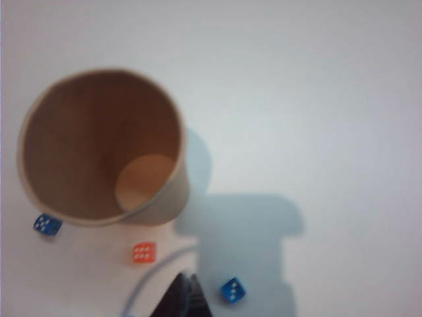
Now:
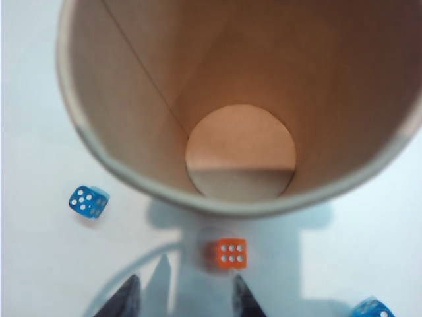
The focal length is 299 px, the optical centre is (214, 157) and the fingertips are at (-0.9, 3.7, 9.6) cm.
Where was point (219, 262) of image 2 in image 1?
[134, 260]
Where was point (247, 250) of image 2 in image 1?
[156, 251]
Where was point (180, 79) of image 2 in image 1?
[101, 148]
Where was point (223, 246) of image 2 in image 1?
[136, 249]
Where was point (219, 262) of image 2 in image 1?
[133, 259]
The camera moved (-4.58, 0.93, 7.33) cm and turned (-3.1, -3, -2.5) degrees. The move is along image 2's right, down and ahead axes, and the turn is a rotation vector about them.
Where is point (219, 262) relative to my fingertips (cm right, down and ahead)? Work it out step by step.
In image 1: (134, 260)
Lens distortion: small
With the camera's turn undone = (134, 260) rotated by (3.1, 3, 2.5) degrees = (148, 238)
Shift in x = 148 - 219 = -71 px
Pixels from centre = 148 - 214 = -66 px
Depth = (focal length * move right - pixels from centre * move ahead) / shift = (299 * (-4.58) - (-66) * 7.33) / (-71) = (-1369.42 - (-483.78)) / (-71) = -885.64 / (-71) = 12.5 cm
Right of the camera = (x - centre x) * depth / focal length = (219 - 214) * 12.5 / 299 = 0.2 cm
Down from the camera = (y - centre y) * depth / focal length = (262 - 157) * 12.5 / 299 = 4.4 cm
From the fingertips = (right, down, depth) - fingertips = (0.2, 4.4, 12.5) - (-0.9, 3.7, 9.6) = (1.1, 0.7, 2.9) cm
Is that point where the fingertips would close? no
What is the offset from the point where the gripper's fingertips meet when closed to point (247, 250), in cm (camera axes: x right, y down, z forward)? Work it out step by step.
In image 1: (156, 251)
Lens distortion: small
With the camera's turn undone = (156, 251) rotated by (3.1, 3, 2.5) degrees = (169, 231)
Shift in x = 169 - 247 = -78 px
Pixels from centre = 169 - 214 = -45 px
Depth = (focal length * move right - pixels from centre * move ahead) / shift = (299 * (-4.58) - (-45) * 7.33) / (-78) = (-1369.42 - (-329.85)) / (-78) = -1039.57 / (-78) = 13.3 cm
Right of the camera = (x - centre x) * depth / focal length = (247 - 214) * 13.3 / 299 = 1.5 cm
Down from the camera = (y - centre y) * depth / focal length = (250 - 157) * 13.3 / 299 = 4.1 cm
From the fingertips = (right, down, depth) - fingertips = (1.5, 4.1, 13.3) - (-0.9, 3.7, 9.6) = (2.4, 0.4, 3.7) cm
Is that point where the fingertips would close? no
